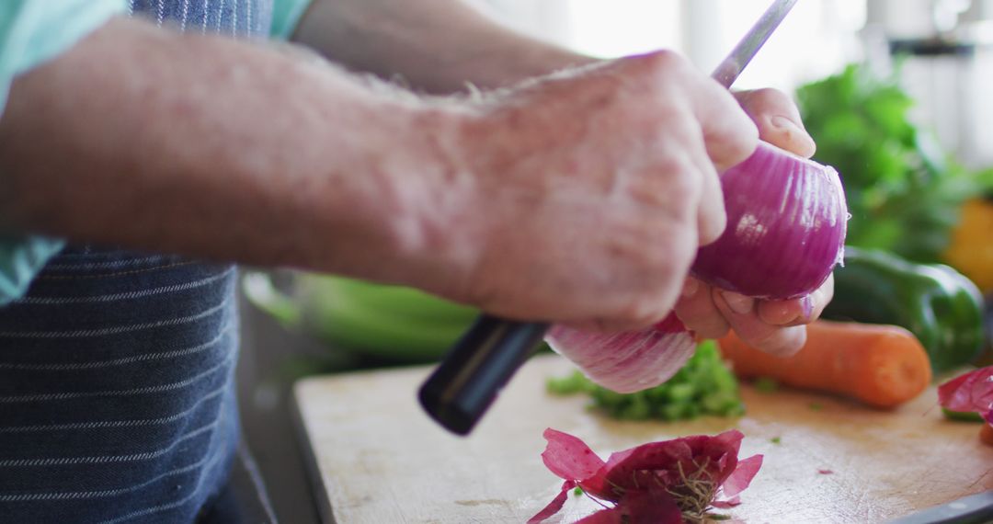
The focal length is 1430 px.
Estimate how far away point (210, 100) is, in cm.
43.0
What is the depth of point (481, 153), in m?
0.453
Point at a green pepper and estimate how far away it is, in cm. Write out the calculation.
Position in the image: (911, 303)
Edge pixels: (834, 270), (983, 336)
Size in pixels = √((983 - 834)² + (336 - 270)²) = 163 px
Physical size ≈ 9.0 cm
Depth = focal length × physical size / size in pixels = 1430 × 9.0 / 163 = 79.0 cm
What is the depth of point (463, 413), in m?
0.457
